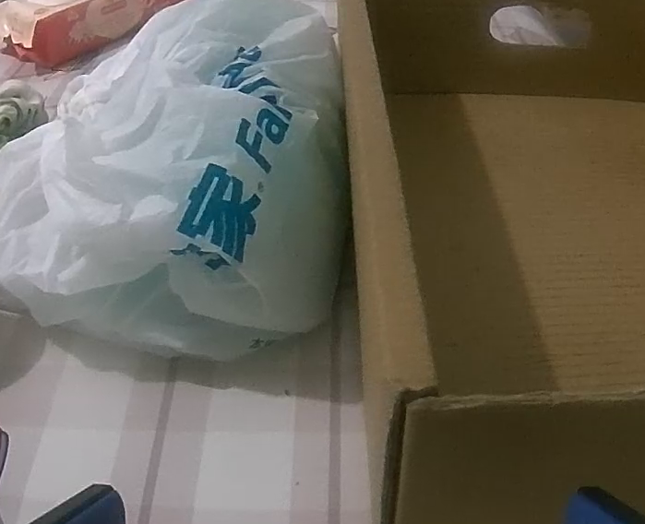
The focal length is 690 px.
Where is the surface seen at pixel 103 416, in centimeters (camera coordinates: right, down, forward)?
(-10.1, 6.9, 30.1)

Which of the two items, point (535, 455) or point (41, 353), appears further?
point (41, 353)

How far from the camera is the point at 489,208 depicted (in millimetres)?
408

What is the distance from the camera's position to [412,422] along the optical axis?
6.22 inches

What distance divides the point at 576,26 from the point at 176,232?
36.3cm

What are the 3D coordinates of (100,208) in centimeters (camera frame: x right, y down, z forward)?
(-8.8, -2.3, 26.5)

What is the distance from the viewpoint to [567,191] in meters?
0.420

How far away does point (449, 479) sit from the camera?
0.173 meters

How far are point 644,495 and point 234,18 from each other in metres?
0.297

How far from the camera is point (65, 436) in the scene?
0.294 meters

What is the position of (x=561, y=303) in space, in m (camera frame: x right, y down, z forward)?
(0.124, 0.020, 0.345)

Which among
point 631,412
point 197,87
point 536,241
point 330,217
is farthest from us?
point 536,241

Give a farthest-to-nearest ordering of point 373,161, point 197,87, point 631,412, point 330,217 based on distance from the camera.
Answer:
point 330,217 > point 197,87 > point 373,161 > point 631,412

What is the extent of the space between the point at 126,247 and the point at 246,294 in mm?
55

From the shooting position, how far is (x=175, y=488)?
272 mm

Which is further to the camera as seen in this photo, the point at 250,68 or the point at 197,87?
the point at 250,68

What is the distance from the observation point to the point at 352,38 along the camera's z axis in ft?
1.027

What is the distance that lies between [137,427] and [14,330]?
103mm

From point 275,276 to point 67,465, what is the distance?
0.125 meters

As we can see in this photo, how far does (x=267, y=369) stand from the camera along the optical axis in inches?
12.60

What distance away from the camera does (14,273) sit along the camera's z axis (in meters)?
0.296

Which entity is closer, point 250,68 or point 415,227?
point 250,68

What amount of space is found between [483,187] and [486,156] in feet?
0.118
